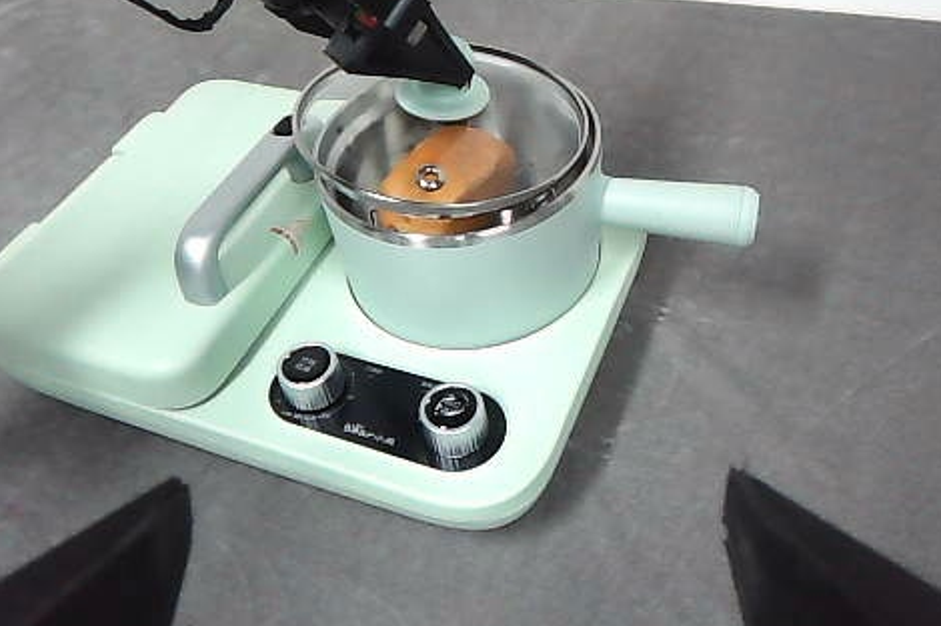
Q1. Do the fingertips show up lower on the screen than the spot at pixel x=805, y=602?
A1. No.

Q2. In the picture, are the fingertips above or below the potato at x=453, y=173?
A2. In the picture, the fingertips are below the potato at x=453, y=173.

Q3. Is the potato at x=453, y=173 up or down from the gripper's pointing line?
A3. It's down in the gripper's frame.

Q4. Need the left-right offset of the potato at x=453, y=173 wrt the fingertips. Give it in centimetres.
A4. That's 0.2 centimetres to the left.

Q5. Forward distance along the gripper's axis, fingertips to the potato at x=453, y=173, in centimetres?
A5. 36.1 centimetres.

